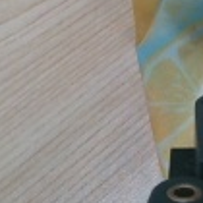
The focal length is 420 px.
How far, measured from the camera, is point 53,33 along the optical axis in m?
0.152

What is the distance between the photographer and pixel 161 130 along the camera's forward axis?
0.110 metres

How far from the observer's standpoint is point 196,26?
0.386 ft

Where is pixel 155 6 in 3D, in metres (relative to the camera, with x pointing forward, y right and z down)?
(0.123, 0.016, -0.028)

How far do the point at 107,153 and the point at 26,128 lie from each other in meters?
0.029

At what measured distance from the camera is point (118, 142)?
0.127 m

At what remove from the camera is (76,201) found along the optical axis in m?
0.125

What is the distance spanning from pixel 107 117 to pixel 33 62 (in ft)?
0.114

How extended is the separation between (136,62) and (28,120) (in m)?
0.039

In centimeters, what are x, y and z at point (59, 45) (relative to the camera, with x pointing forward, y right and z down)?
(14.9, -1.4, -1.9)

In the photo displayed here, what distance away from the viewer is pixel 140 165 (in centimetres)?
12.2

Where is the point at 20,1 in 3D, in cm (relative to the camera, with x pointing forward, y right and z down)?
(16.3, -2.8, -3.7)

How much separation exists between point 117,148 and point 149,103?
0.75 inches

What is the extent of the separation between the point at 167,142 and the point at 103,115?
2.9cm

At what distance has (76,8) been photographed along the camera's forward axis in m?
0.153

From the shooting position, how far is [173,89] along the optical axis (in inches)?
4.36

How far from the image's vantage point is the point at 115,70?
13.7cm
